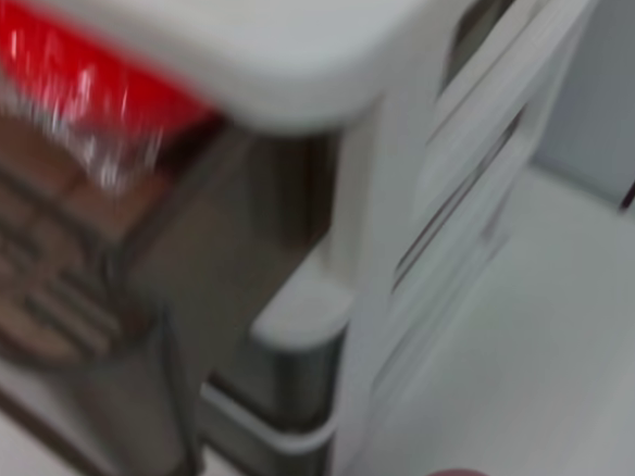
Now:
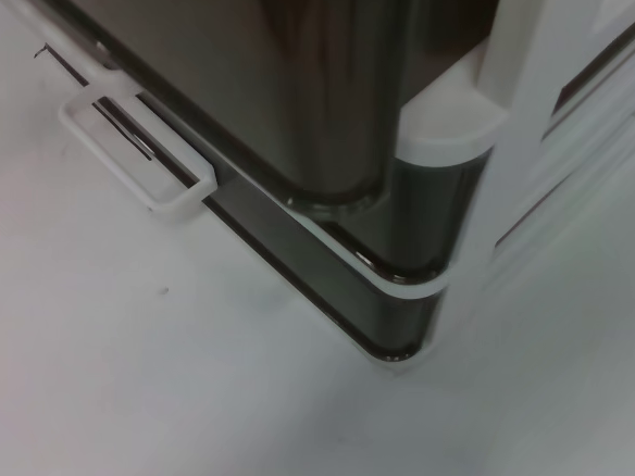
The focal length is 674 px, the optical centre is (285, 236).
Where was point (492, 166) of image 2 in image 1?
[351, 333]
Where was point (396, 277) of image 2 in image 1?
[288, 429]
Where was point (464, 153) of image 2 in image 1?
[325, 333]
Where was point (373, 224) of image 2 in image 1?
[259, 389]
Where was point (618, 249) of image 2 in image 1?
[481, 356]
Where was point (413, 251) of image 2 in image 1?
[299, 409]
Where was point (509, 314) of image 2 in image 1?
[399, 433]
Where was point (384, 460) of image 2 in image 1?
out of view
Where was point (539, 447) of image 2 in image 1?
out of view
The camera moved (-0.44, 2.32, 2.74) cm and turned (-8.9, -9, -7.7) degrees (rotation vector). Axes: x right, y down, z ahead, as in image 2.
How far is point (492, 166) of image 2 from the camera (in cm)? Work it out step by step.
Match in image 1: (351, 333)
Lens distortion: small
With the camera's turn undone = (351, 333) rotated by (8.9, 9, 7.7) degrees = (452, 244)
Shift in y = 244 - 166 = 78 px
Pixels from centre = 244 - 236 = 8 px
Depth = (focal length × move down - pixels from centre × move ahead) / shift = (674 × 2.32 - 8 × 2.74) / 78 = (1563.68 - 21.92) / 78 = 1541.76 / 78 = 19.8 cm
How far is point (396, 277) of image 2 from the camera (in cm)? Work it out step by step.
Match in image 1: (288, 429)
Lens distortion: small
With the camera's turn undone = (288, 429) rotated by (8.9, 9, 7.7) degrees = (374, 327)
Shift in y = 327 - 277 = 50 px
Pixels from centre = 327 - 236 = 91 px
Depth = (focal length × move down - pixels from centre × move ahead) / shift = (674 × 2.32 - 91 × 2.74) / 50 = (1563.68 - 249.34) / 50 = 1314.34 / 50 = 26.3 cm
